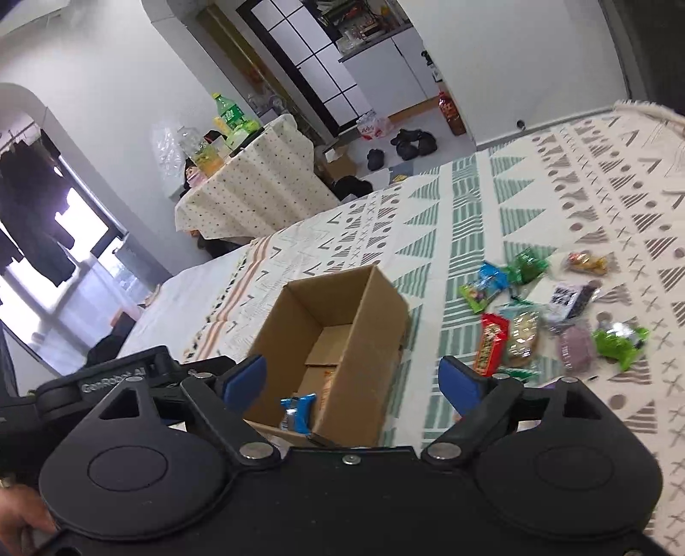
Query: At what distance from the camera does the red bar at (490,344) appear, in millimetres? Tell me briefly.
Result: The range from the camera to the red bar at (490,344) is 266 millimetres.
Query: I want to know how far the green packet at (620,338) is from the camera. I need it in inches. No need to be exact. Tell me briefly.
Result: From the viewpoint of this photo, the green packet at (620,338) is 8 inches away.
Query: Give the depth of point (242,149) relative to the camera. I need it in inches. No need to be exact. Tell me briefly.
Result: The z-distance from the camera to point (242,149) is 36 inches.
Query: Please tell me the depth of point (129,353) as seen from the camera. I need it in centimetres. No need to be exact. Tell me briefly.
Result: Along the camera's viewing axis, point (129,353) is 106 centimetres out.
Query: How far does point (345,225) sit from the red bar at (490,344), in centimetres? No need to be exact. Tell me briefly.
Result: distance from the red bar at (490,344) to point (345,225) is roughly 51 centimetres
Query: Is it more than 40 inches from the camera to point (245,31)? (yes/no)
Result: Yes
